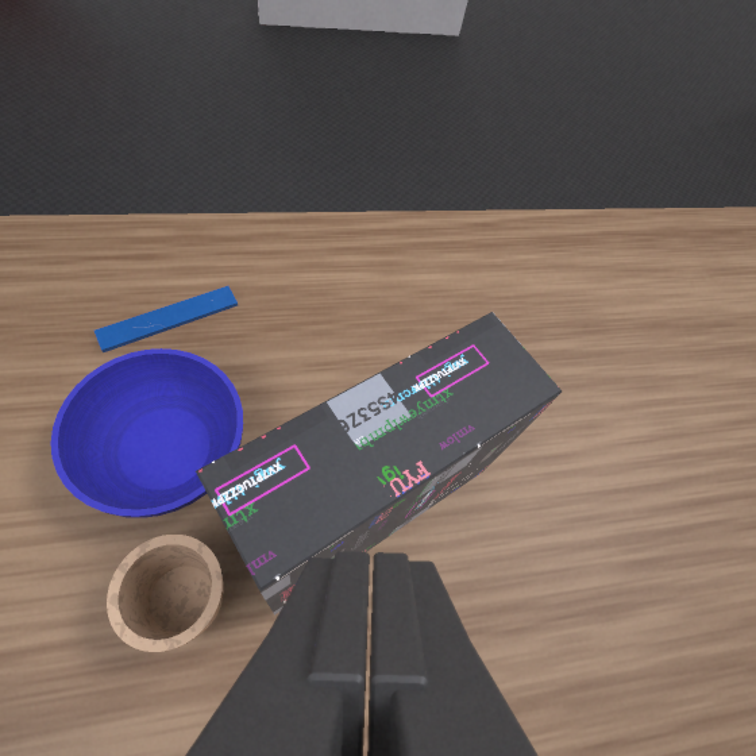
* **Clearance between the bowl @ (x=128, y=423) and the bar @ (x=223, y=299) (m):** 0.038 metres
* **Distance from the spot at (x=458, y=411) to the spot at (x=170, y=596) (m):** 0.166 metres
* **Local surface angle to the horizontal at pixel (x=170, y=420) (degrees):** 0°
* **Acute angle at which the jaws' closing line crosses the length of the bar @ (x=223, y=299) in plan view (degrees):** 31°
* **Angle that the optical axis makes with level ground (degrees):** 61°
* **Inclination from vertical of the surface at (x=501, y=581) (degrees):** 90°
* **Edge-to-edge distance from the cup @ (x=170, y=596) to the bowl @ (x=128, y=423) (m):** 0.011 metres
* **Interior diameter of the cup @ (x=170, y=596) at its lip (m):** 0.037 metres
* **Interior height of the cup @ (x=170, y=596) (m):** 0.034 metres
